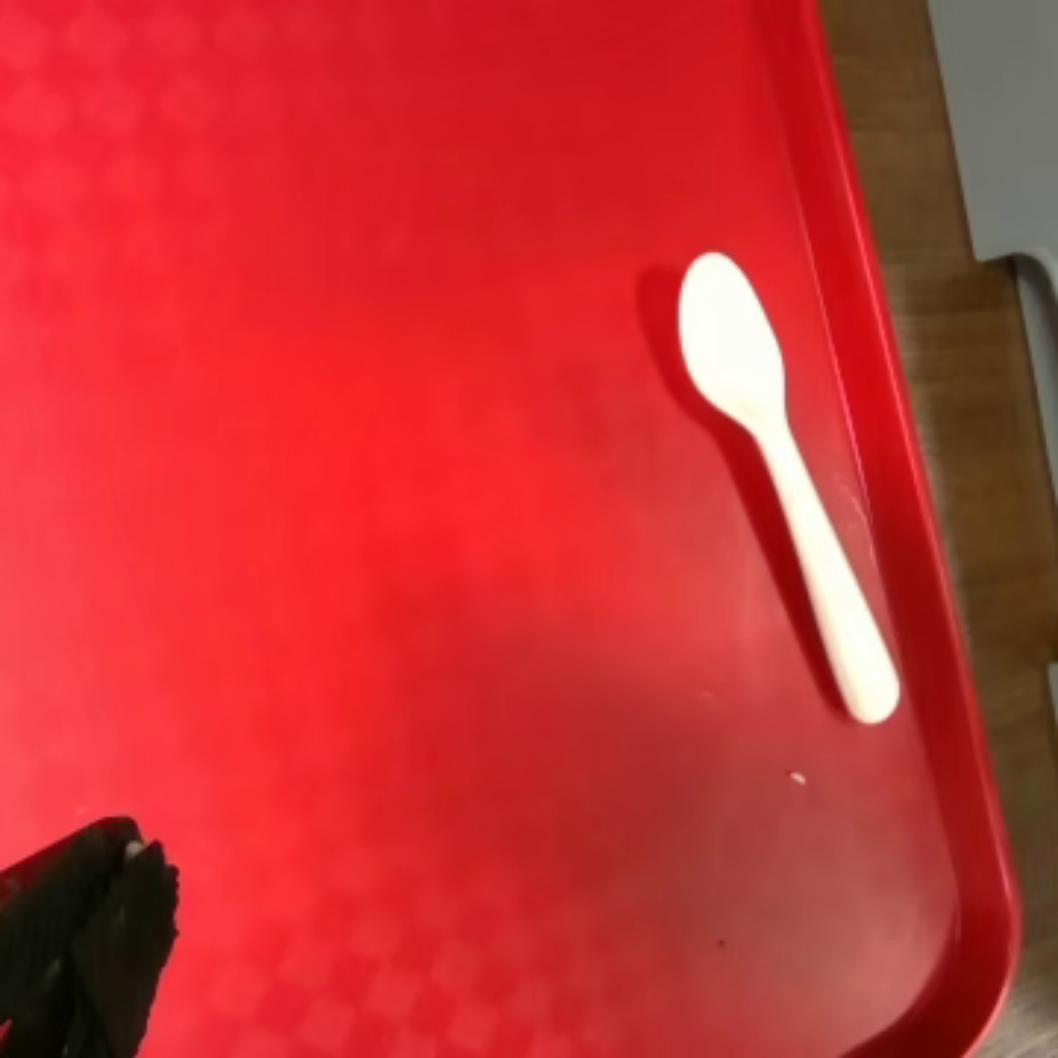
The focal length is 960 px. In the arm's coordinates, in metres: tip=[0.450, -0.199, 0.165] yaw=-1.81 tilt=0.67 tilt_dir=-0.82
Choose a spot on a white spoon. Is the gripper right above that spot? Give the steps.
White spoon: at (730, 348)
Where the gripper would land: (360, 708)
Error right in the image: about 0.106 m
Error up in the image: about 0.108 m
Image right, in the arm's axes = (cos(yaw), sin(yaw)) = (cos(-1.81), sin(-1.81)) = (-0.237, -0.972)
Image up, in the arm's axes = (-sin(yaw), cos(yaw)) = (0.972, -0.237)
Move = error right * image right + error up * image up = 0.106 * (-0.237, -0.972) + 0.108 * (0.972, -0.237) = (0.080, -0.129) m
Goal = tip + move = (0.450, -0.199) + (0.080, -0.129) = (0.530, -0.328) m
Distance to move = sqrt(0.080^2 + (-0.129)^2) = 0.152 m
Lined up (within 0.02 m)? 0.152 >= 0.02, so no
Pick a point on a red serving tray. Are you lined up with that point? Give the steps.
Red serving tray: at (265, 512)
Where the gripper would land: (360, 708)
Error right in the image: about -0.026 m
Error up in the image: about 0.051 m
Image right, in the arm's axes = (cos(yaw), sin(yaw)) = (cos(-1.81), sin(-1.81)) = (-0.237, -0.972)
Image up, in the arm's axes = (-sin(yaw), cos(yaw)) = (0.972, -0.237)
Move = error right * image right + error up * image up = -0.026 * (-0.237, -0.972) + 0.051 * (0.972, -0.237) = (0.056, 0.013) m
Goal = tip + move = (0.450, -0.199) + (0.056, 0.013) = (0.506, -0.186) m
Distance to move = sqrt(0.056^2 + 0.013^2) = 0.057 m
Lined up (within 0.02 m)? 0.057 >= 0.02, so no
